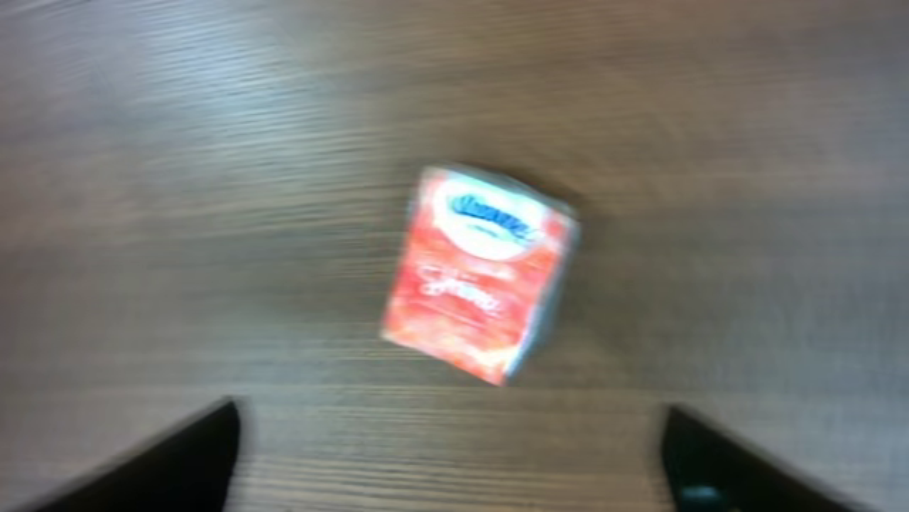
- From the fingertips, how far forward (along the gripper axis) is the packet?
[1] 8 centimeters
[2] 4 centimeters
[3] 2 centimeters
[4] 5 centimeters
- 1
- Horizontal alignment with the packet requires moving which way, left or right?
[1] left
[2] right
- 2
